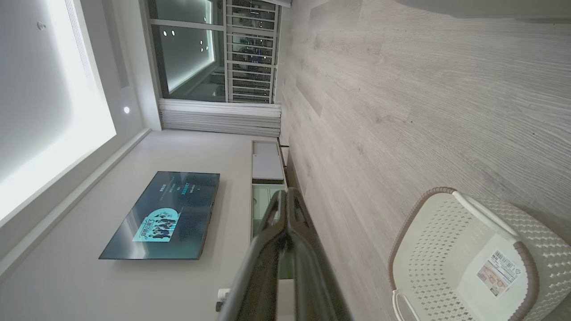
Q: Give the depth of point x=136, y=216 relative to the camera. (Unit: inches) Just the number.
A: 76.5
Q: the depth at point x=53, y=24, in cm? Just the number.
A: 251.3
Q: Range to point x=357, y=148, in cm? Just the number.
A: 107.8
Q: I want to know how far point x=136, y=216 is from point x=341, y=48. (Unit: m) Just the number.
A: 2.106
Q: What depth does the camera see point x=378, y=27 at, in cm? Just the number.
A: 91.3
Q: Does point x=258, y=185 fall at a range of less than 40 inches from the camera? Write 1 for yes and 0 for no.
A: 0
